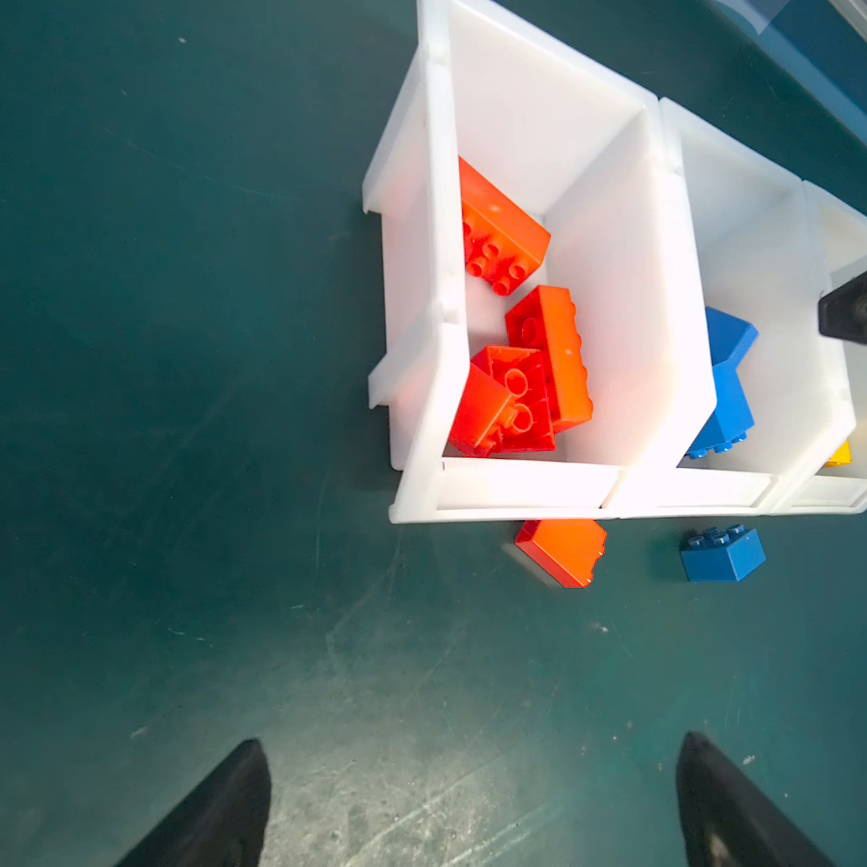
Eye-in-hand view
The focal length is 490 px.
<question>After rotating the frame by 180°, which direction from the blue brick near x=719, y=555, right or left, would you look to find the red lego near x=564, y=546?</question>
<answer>right</answer>
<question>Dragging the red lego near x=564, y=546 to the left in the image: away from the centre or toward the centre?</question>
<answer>toward the centre</answer>
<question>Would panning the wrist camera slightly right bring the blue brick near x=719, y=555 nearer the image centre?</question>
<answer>yes</answer>
